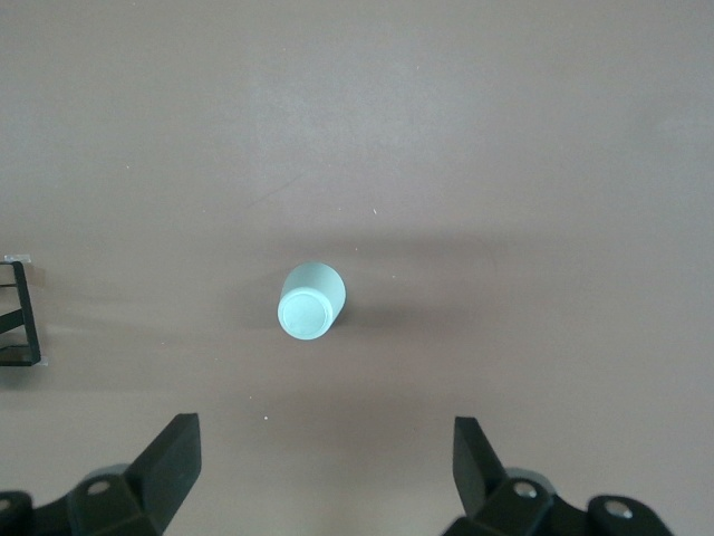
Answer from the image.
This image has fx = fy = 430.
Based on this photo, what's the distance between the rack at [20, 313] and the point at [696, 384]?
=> about 83.9 centimeters
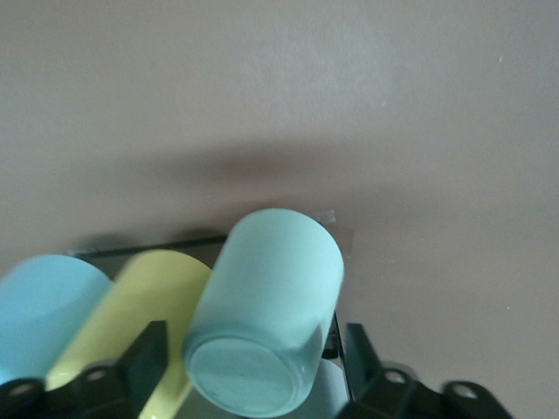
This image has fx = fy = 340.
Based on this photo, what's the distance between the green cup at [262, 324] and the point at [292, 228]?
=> about 5.9 centimeters
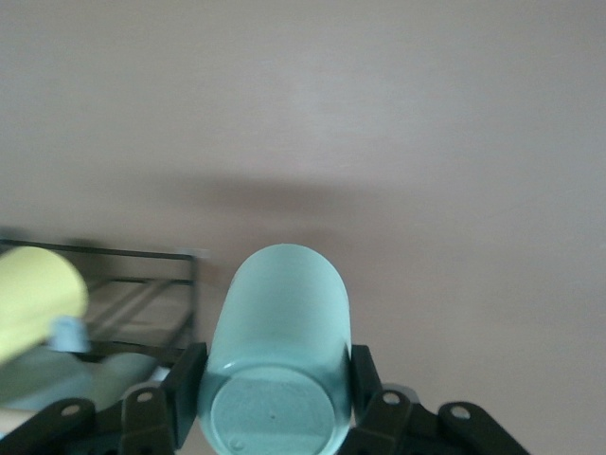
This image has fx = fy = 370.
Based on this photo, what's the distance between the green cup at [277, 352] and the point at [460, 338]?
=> about 33.9 centimeters
